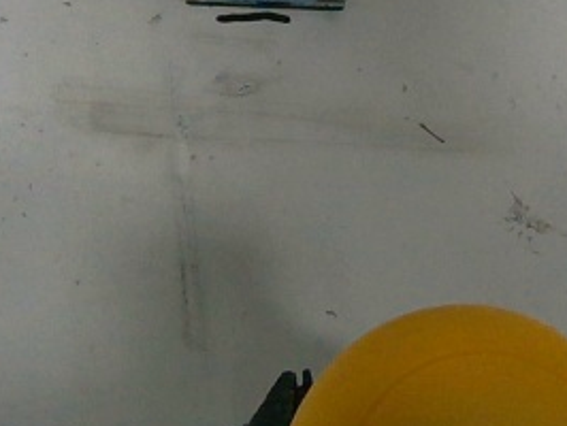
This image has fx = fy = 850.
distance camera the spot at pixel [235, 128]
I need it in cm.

It's about 16 centimetres away.

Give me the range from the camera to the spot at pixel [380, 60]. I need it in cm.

Roughly 17 centimetres.

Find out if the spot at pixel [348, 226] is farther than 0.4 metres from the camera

no

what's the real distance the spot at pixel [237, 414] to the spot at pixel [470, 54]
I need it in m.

0.09 metres

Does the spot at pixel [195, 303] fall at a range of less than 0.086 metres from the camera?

no

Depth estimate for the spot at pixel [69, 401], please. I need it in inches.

Approximately 6 inches.

